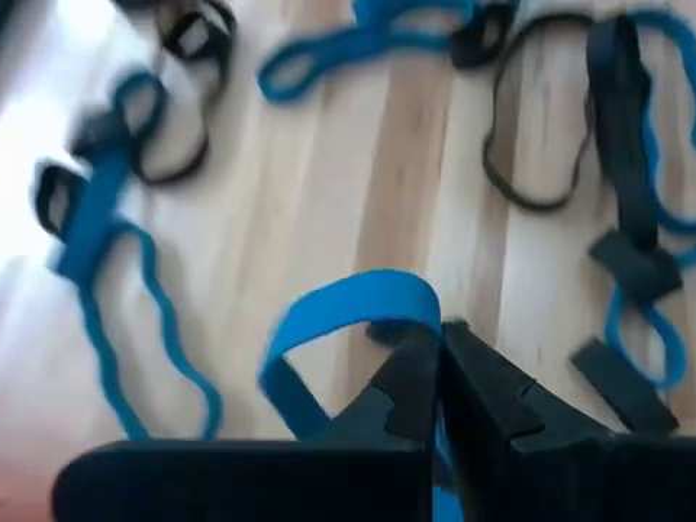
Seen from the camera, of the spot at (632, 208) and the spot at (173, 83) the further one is the spot at (173, 83).
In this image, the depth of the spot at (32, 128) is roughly 36.9 cm.
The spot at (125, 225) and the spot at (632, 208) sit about 30.4 cm from each other.
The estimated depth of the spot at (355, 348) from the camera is 26.6 cm.
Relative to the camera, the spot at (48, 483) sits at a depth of 28.1 cm.
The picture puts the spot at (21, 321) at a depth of 31.9 cm.
